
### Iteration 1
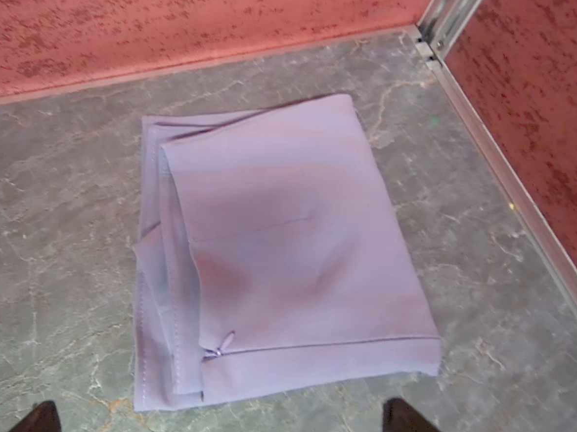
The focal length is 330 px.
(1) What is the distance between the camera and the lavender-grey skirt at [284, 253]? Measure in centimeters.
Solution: 24.8 cm
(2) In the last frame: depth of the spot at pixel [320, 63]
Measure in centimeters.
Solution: 38.4 cm
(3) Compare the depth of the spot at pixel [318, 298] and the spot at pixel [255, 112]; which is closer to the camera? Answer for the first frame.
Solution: the spot at pixel [318, 298]

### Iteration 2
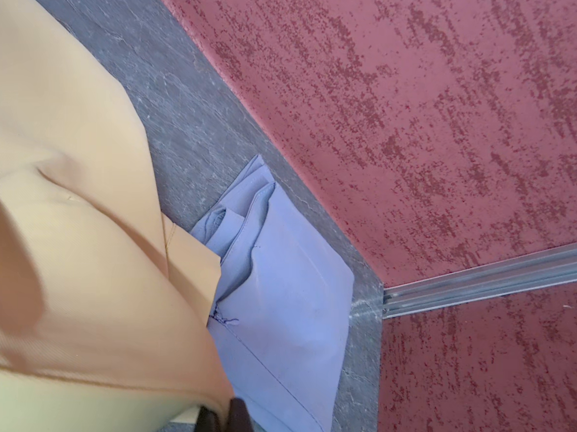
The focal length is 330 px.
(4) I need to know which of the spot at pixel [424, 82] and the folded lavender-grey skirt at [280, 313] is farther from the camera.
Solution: the spot at pixel [424, 82]
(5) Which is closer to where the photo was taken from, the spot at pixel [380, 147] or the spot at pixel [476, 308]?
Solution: the spot at pixel [380, 147]
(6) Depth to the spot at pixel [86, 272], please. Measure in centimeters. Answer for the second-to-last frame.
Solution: 24.4 cm
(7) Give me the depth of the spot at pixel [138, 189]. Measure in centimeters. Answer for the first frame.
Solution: 28.5 cm
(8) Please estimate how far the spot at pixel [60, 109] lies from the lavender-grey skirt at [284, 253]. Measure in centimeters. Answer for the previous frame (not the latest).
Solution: 27.3 cm
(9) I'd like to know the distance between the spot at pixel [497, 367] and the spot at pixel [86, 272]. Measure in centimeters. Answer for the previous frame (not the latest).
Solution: 32.5 cm
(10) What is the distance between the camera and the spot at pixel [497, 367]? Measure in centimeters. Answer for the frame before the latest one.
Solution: 27.7 cm
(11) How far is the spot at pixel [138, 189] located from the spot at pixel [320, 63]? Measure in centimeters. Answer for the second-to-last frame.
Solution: 23.5 cm
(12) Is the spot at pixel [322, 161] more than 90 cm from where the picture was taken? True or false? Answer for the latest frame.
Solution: false
